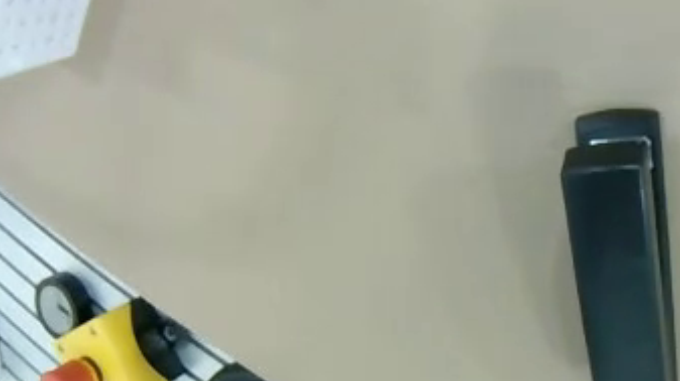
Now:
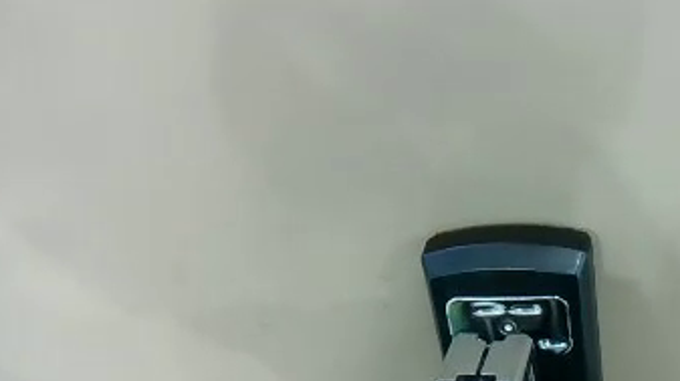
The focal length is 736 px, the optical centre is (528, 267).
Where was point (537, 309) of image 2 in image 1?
[630, 148]
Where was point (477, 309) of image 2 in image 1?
[599, 150]
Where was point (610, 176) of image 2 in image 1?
[663, 84]
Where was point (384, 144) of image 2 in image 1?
[554, 71]
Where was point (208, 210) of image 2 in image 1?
[449, 112]
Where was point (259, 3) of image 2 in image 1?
[495, 1]
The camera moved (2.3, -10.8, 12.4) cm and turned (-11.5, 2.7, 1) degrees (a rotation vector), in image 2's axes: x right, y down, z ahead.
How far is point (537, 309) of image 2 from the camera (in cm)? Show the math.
Match in image 1: (630, 148)
Lens distortion: small
Corrected for the turn = (630, 148) rotated by (11.5, -2.7, -1) degrees = (596, -11)
Shift in y = -11 - 309 = -320 px
Pixels from centre = -11 - 267 = -278 px
Depth = (focal length * move down - pixels from centre * move ahead) / shift = (736 * (-10.8) - (-278) * 12.4) / (-320) = (-7948.8 - (-3447.2)) / (-320) = -4501.6 / (-320) = 14.1 cm
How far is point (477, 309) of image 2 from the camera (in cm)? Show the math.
Match in image 1: (599, 150)
Lens distortion: small
Corrected for the turn = (599, 150) rotated by (11.5, -2.7, -1) degrees = (563, -9)
Shift in y = -9 - 309 = -318 px
Pixels from centre = -9 - 267 = -276 px
Depth = (focal length * move down - pixels from centre * move ahead) / shift = (736 * (-10.8) - (-276) * 12.4) / (-318) = (-7948.8 - (-3422.4)) / (-318) = -4526.4 / (-318) = 14.2 cm
